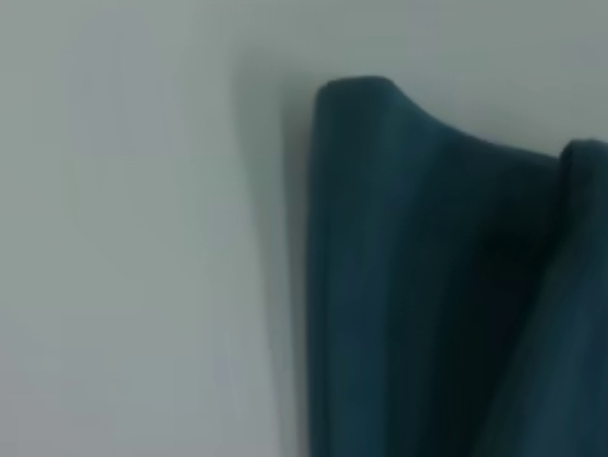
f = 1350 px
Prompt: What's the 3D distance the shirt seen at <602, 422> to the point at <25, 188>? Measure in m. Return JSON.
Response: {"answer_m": 0.108}

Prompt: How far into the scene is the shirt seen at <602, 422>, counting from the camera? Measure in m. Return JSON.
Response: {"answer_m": 0.245}

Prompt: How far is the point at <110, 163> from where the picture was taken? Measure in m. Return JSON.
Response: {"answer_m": 0.230}

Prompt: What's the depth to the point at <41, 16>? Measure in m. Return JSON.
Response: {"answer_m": 0.235}

